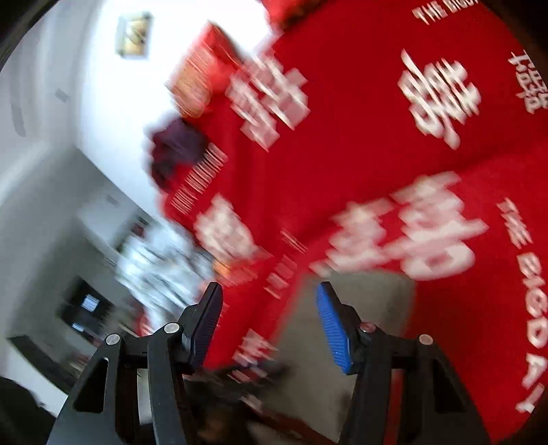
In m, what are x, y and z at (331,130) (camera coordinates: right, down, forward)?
(0.141, -0.234, 0.425)

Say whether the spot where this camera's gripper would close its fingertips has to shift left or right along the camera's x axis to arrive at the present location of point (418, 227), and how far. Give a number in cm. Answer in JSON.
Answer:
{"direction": "right", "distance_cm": 27.5}

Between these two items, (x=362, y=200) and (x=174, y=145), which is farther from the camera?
(x=174, y=145)

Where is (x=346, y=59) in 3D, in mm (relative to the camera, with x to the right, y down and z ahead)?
(161, -362, 304)

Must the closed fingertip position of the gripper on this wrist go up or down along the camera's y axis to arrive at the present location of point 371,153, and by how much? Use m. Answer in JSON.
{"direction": "up", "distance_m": 0.208}

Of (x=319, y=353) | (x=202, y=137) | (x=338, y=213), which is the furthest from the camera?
(x=202, y=137)

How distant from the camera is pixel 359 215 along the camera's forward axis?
0.512 m

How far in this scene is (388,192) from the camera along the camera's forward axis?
0.432 m

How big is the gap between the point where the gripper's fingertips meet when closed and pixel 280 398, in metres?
0.232

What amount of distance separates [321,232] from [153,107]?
0.928 metres

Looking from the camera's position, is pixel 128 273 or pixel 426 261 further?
pixel 128 273

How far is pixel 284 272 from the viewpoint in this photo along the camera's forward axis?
23.51 inches

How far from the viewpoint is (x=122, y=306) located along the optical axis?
3.363 m

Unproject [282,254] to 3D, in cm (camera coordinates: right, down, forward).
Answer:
(4.5, 7.0, 69.4)

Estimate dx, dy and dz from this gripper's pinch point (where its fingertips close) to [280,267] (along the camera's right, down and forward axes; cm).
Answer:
(3.4, 6.7, 51.3)

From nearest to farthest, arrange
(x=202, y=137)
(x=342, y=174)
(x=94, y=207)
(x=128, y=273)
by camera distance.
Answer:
(x=342, y=174) < (x=202, y=137) < (x=128, y=273) < (x=94, y=207)

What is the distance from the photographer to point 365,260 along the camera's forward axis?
1.251 ft

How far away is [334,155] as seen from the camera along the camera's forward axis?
450 millimetres

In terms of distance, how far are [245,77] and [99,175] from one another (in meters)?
3.272

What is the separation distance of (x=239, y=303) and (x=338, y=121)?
0.591 m

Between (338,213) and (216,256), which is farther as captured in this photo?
(216,256)

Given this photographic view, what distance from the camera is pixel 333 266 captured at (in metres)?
0.455

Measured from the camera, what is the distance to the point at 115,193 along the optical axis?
253.2 centimetres

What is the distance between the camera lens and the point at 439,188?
0.335 metres

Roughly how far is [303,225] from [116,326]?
460.5 cm

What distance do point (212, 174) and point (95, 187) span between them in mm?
2983

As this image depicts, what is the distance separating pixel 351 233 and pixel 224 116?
0.501m
